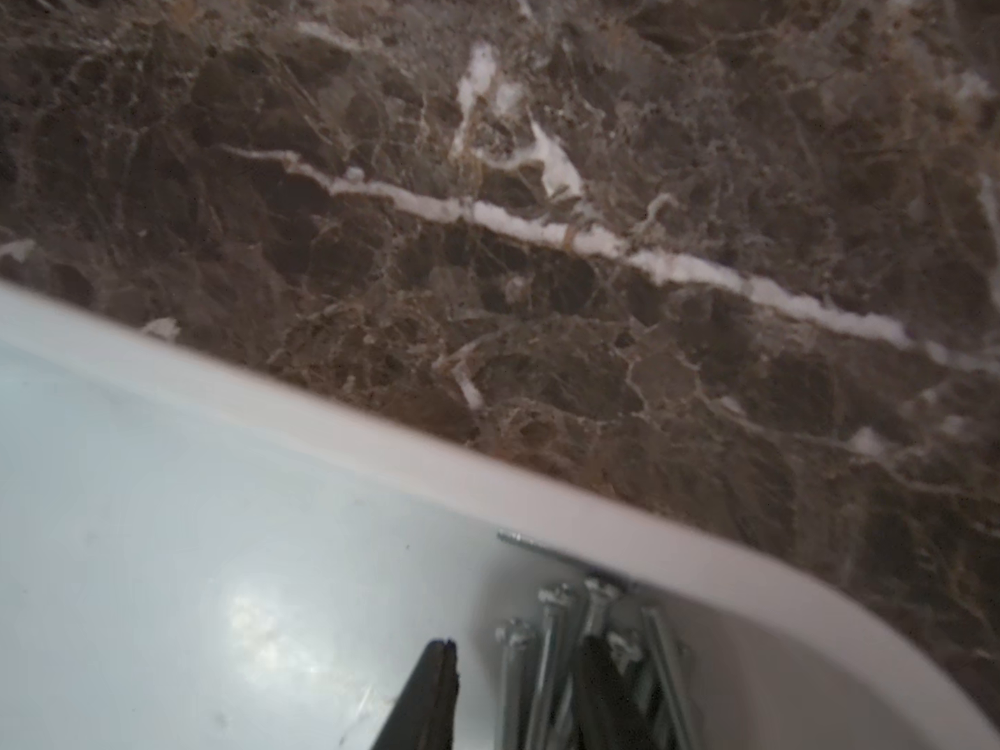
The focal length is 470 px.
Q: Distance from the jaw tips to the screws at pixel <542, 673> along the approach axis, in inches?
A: Approx. 0.3in.
